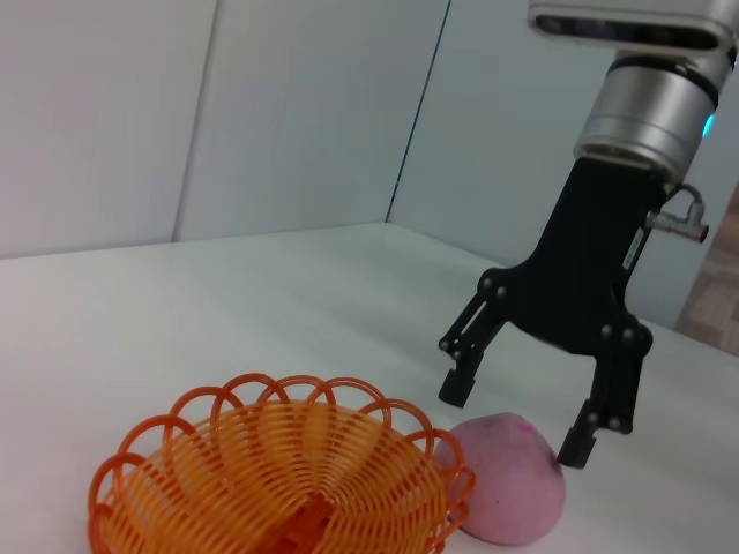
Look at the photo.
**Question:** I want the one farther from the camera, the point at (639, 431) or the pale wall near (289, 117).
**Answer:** The pale wall near (289, 117)

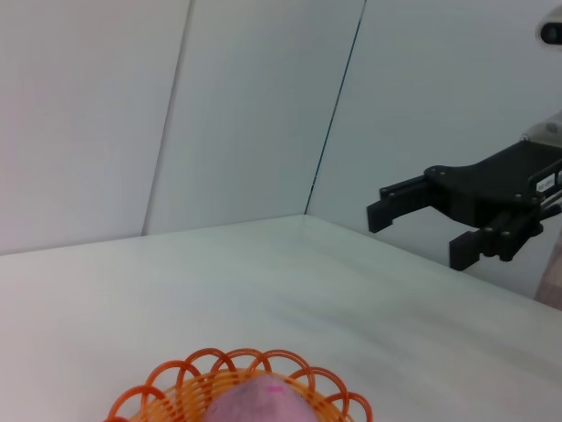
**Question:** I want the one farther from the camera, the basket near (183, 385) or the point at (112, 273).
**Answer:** The point at (112, 273)

